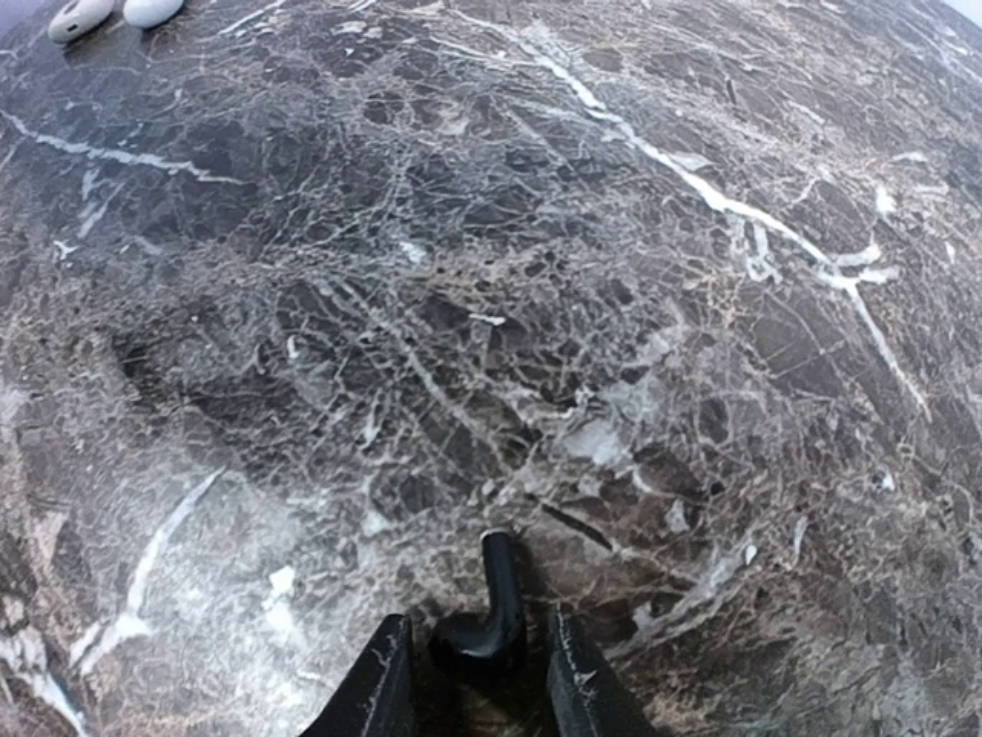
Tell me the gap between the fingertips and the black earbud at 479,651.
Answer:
Close to 0.004m.
